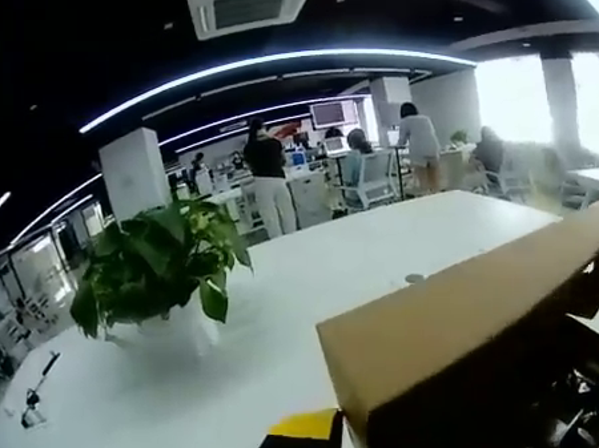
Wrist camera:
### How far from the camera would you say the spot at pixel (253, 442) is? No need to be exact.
27 cm or so.

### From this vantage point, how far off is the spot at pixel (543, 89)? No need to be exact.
Roughly 275 cm from the viewpoint.

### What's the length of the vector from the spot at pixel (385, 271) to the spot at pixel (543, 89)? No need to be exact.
My estimate is 467 cm.

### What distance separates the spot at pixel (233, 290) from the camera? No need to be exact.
The depth is 72 cm.

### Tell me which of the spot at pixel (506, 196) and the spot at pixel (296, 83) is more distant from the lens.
The more distant is the spot at pixel (296, 83).

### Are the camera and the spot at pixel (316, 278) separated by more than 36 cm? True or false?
True.

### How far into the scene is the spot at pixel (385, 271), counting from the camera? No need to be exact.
Looks like 60 cm.

